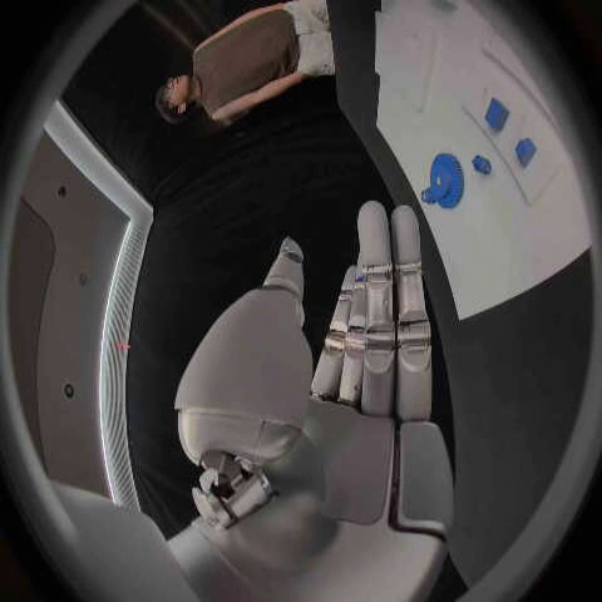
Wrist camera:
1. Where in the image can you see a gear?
(445, 178)
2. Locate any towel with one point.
I can't spot any towel.
